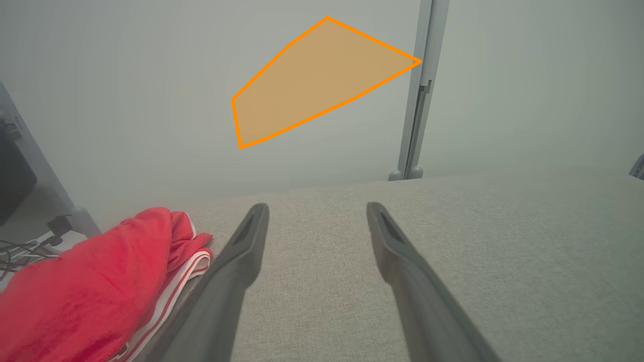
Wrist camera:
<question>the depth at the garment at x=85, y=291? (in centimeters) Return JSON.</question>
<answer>{"result_cm": 19.1}</answer>
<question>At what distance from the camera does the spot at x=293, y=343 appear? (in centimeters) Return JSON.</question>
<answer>{"result_cm": 22.4}</answer>
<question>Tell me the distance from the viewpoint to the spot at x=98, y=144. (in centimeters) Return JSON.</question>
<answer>{"result_cm": 60.0}</answer>
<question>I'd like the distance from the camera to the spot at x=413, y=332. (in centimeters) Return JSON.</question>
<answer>{"result_cm": 6.2}</answer>
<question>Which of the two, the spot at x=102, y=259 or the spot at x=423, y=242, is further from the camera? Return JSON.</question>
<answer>{"result": "spot at x=423, y=242"}</answer>
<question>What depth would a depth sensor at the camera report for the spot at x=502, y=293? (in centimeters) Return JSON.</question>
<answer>{"result_cm": 25.3}</answer>
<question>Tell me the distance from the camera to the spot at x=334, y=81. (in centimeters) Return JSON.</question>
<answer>{"result_cm": 61.9}</answer>
